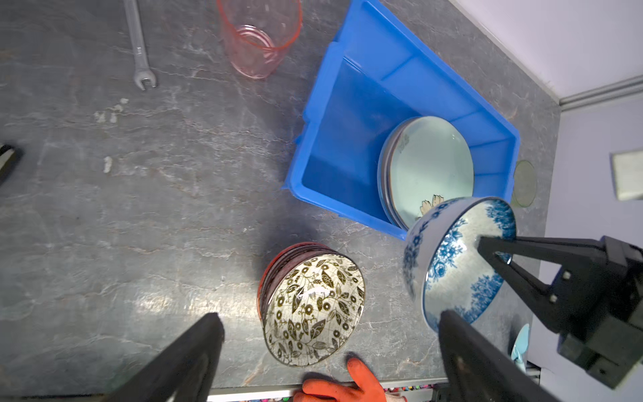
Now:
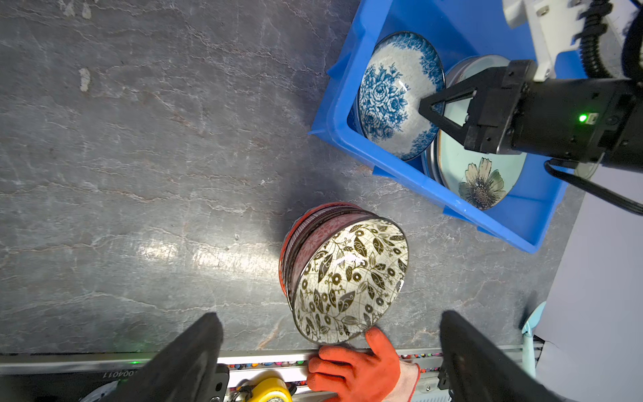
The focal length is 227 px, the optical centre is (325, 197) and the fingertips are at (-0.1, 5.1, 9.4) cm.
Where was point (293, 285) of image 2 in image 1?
[265, 313]
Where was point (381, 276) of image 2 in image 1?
[346, 304]
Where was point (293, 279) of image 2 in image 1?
[265, 308]
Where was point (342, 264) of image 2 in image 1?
[313, 295]
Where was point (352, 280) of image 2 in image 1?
[323, 309]
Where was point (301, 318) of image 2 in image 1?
[273, 342]
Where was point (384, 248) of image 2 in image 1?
[346, 278]
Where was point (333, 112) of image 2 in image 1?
[290, 176]
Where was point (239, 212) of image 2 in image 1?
[225, 257]
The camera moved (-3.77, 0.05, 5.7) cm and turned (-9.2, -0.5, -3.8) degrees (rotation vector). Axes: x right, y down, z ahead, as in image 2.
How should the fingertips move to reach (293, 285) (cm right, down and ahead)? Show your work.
Same point in image 1: (265, 313)
Lens distortion: small
With the camera's turn undone = (265, 313) rotated by (9.2, 0.5, 3.8) degrees = (265, 266)
Parallax in x = 265 − 293 = -28 px
Pixels from centre = 265 − 325 = -60 px
Depth = (focal length × move right − pixels from centre × move ahead) ÷ parallax = (227 × (-3.77) − (-60) × 5.7) ÷ (-28) = (-855.79 − (-342)) ÷ (-28) = -513.79 ÷ (-28) = 18.3 cm
Right of the camera ≈ -2.6 cm
Down from the camera ≈ 6.6 cm
Offset = (right, down, depth) − fingertips = (-2.6, 6.6, 18.3) − (-0.1, 5.1, 9.4) = (-2.5, 1.5, 8.9) cm
Between the fingers? no
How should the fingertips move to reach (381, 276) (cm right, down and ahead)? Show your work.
Same point in image 1: (346, 304)
Lens distortion: small
With the camera's turn undone = (346, 304) rotated by (9.2, 0.5, 3.8) degrees = (341, 263)
Parallax in x = 341 − 381 = -40 px
Pixels from centre = 341 − 325 = 16 px
Depth = (focal length × move right − pixels from centre × move ahead) ÷ parallax = (227 × (-3.77) − 16 × 5.7) ÷ (-40) = (-855.79 − 91.2) ÷ (-40) = -946.99 ÷ (-40) = 23.7 cm
Right of the camera ≈ 5.8 cm
Down from the camera ≈ 7.7 cm
Offset = (right, down, depth) − fingertips = (5.8, 7.7, 23.7) − (-0.1, 5.1, 9.4) = (5.9, 2.6, 14.3) cm
Between the fingers? no
